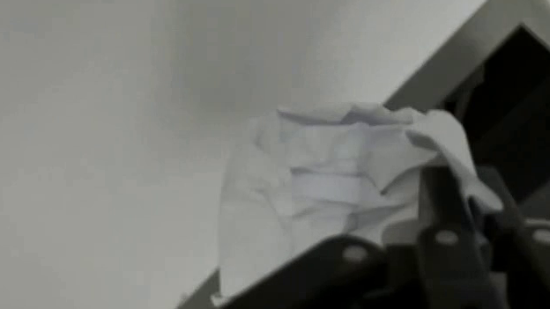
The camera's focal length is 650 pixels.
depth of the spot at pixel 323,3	11 inches
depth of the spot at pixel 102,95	13 inches
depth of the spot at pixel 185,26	12 inches
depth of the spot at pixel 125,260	15 inches
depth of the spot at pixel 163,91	13 inches
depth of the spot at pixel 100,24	12 inches
